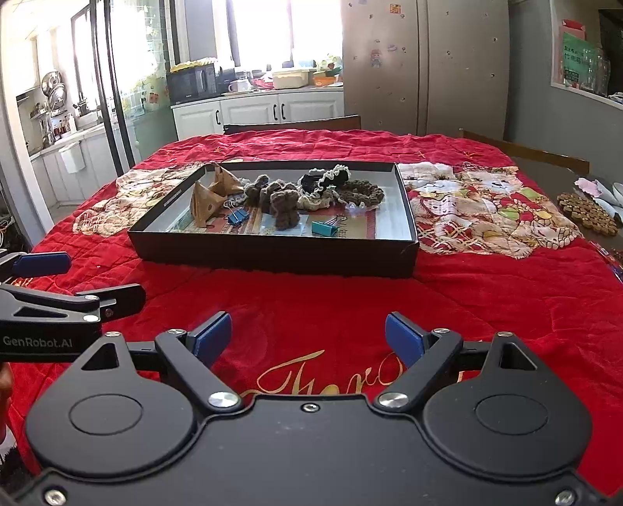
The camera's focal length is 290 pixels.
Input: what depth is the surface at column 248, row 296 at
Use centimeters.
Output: It's about 26.1 centimeters away.
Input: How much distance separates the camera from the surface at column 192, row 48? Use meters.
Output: Its depth is about 1.950 meters.
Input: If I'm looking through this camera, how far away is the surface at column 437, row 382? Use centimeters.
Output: Somewhere near 6.5 centimeters.
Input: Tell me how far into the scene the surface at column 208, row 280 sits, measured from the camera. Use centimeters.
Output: 28.2 centimeters or so.
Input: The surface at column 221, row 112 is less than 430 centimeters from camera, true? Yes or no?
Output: yes
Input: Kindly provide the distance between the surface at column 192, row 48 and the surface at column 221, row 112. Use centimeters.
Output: Around 84.0 centimeters, point to point.
